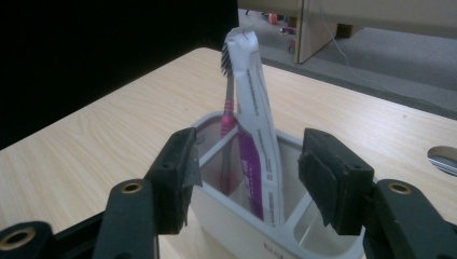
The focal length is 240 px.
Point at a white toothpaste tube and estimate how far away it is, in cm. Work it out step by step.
Location: (259, 148)
Endpoints: (238, 129), (272, 124)
Span in pixels = √((272 − 238)² + (129 − 124)²) = 34 px
True span ≈ 2.6 cm
Depth = focal length × true span ÷ span in pixels = 240 × 2.6 ÷ 34 = 18.4 cm
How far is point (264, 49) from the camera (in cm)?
193.6
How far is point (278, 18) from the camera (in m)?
2.271
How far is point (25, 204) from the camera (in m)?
0.308
